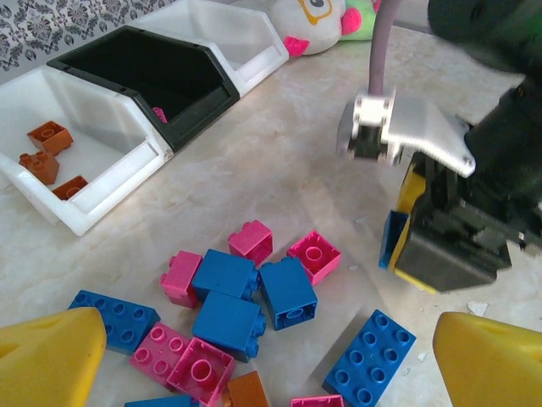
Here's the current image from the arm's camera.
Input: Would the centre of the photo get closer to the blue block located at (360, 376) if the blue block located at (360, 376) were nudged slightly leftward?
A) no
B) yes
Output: B
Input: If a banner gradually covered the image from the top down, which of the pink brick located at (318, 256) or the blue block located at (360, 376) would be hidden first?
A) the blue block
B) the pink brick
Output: B
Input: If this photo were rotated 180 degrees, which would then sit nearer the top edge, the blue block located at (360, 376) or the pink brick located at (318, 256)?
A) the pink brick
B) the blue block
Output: B
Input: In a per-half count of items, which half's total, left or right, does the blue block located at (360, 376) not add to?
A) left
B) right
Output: A
